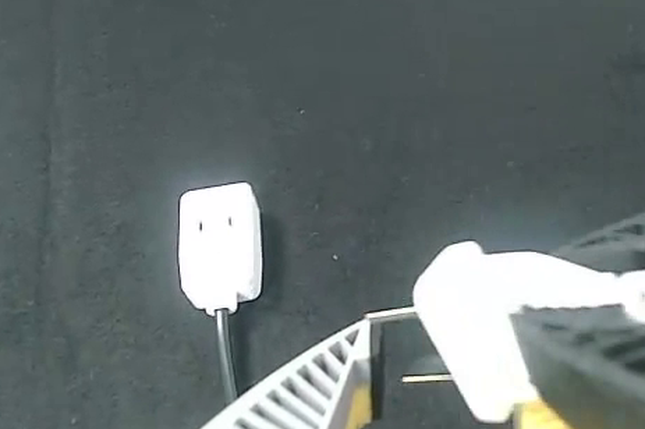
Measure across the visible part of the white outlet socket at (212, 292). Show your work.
Physical size ~ 3.1 cm
Edge pixels: (183, 292), (261, 292)
Size in pixels = 261 - 183 = 78 px
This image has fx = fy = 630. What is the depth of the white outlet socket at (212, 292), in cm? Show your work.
Depth = focal length * physical size / size in pixels = 630 * 3.1 / 78 = 25.0 cm
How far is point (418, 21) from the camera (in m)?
0.384
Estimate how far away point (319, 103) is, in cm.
34.4
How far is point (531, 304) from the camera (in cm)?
9.8
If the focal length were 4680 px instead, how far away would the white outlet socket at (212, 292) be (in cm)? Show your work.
Depth = focal length * physical size / size in pixels = 4680 * 3.1 / 78 = 186.0 cm
